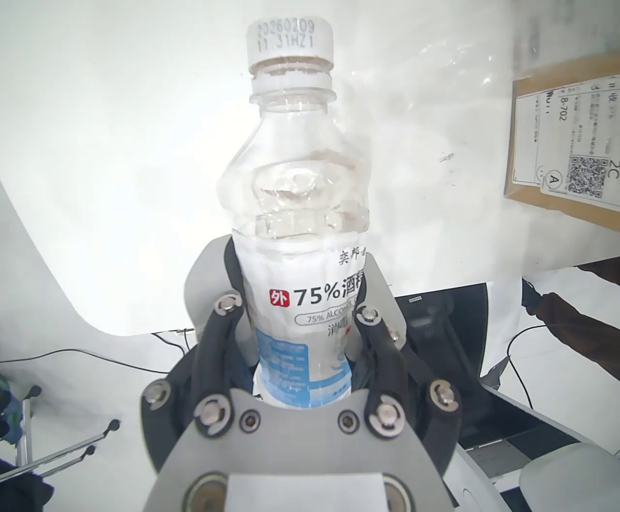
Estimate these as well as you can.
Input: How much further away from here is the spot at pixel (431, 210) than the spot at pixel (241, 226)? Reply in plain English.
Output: Estimated 0.145 m.
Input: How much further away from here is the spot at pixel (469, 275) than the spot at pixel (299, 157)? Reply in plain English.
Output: Estimated 0.186 m.
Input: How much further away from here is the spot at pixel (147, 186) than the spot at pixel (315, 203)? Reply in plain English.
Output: Estimated 0.131 m.
